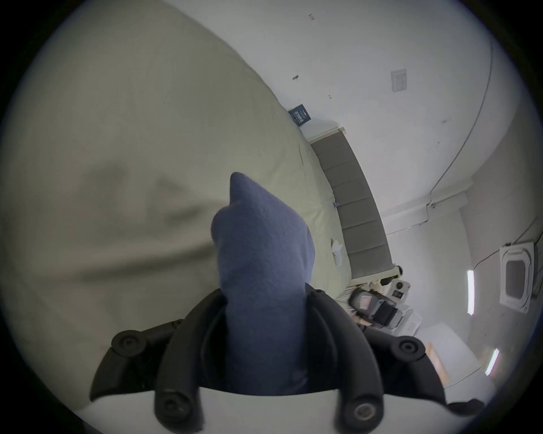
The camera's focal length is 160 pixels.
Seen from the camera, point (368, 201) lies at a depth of 926 millimeters.
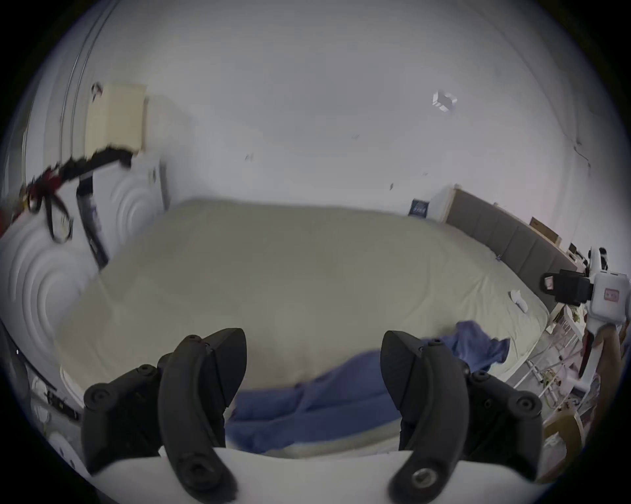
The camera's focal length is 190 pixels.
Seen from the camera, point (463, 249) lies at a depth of 882 millimeters.
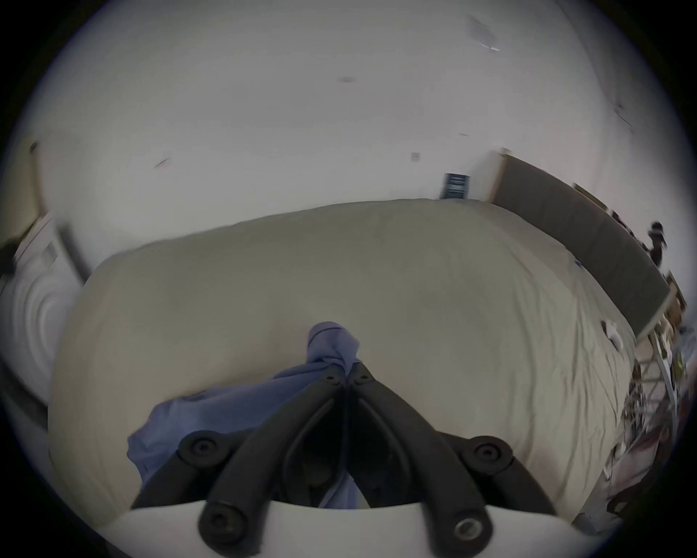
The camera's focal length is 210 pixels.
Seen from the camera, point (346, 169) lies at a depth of 696 millimeters.
